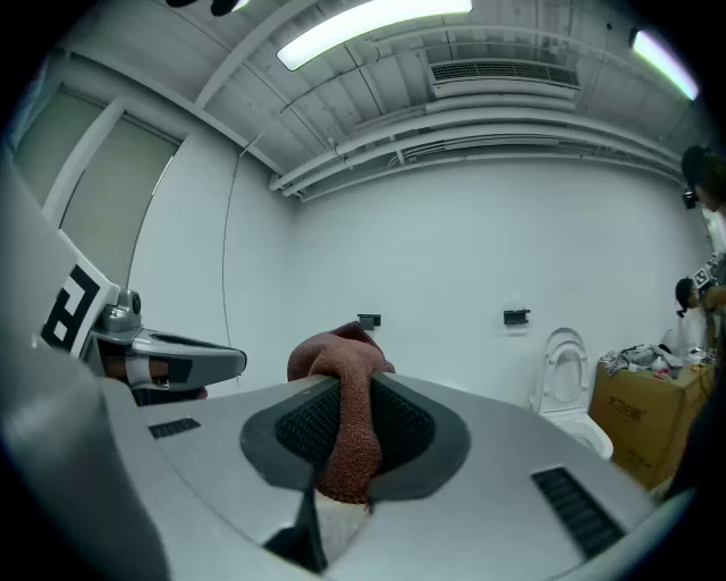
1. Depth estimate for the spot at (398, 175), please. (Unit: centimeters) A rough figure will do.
158 cm
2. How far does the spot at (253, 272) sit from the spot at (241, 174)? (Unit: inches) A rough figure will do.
44 in
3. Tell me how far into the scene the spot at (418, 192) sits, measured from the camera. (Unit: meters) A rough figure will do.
1.47 m
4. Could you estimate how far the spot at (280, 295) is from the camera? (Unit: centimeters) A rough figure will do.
189 cm
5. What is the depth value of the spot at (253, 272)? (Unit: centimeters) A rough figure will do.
160 cm
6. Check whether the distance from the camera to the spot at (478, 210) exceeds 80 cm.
Yes
